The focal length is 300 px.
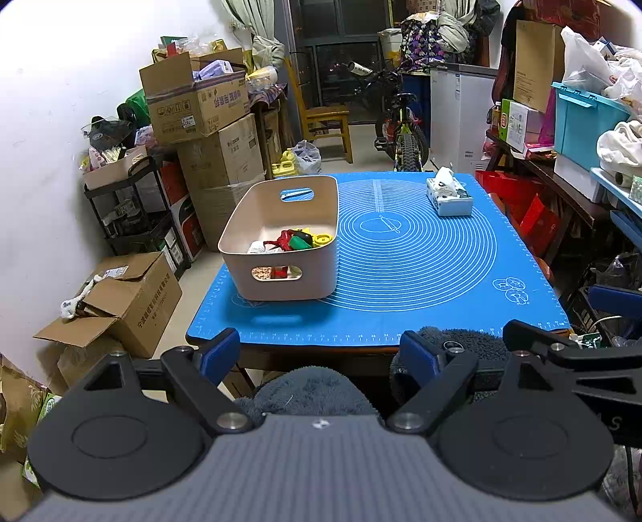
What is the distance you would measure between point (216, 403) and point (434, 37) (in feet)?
8.262

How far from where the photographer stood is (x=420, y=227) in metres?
0.674

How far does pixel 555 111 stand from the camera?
78.1 cm

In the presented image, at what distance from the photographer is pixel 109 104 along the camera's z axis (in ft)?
3.610

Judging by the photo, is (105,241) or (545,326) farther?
(105,241)

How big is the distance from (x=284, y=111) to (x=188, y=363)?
2.292 m

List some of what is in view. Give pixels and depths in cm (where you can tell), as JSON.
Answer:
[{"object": "bicycle", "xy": [401, 133]}, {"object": "blue mat", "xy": [417, 257], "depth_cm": 58.6}, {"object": "beige plastic bin", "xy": [281, 241], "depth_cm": 63.6}, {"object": "tissue box", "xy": [449, 195], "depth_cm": 68.1}, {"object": "wooden chair", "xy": [325, 121]}, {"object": "black cart", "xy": [137, 209]}]

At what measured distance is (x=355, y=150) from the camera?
256.5 centimetres

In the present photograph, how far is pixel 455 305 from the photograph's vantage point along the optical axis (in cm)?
47.1

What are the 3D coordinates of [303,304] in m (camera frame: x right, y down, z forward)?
(-0.034, 0.073, 0.514)

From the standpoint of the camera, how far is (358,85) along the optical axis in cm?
298.7

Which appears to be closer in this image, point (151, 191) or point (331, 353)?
point (331, 353)

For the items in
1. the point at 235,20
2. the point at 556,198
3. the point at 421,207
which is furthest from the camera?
the point at 235,20

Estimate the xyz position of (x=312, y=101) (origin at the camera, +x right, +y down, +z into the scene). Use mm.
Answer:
(-120, -1804, 3006)

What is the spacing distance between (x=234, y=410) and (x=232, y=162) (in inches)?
52.21

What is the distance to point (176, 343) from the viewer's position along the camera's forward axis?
1.036 m

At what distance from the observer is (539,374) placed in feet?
0.228

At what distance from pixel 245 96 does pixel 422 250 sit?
1214 millimetres
